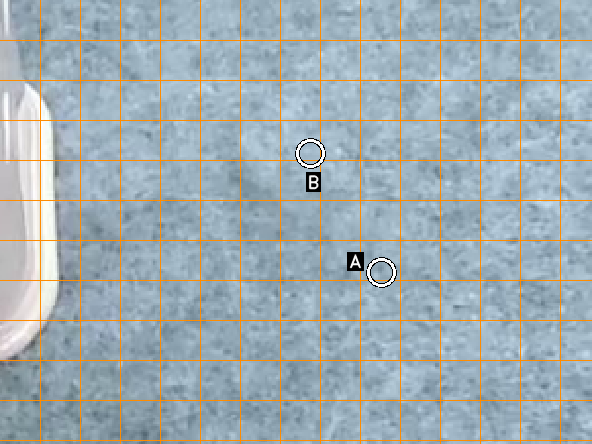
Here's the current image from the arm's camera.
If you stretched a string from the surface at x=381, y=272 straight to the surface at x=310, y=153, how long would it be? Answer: 32 mm.
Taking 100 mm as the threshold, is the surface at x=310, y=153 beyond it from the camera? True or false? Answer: True.
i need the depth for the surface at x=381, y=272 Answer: 202 mm.
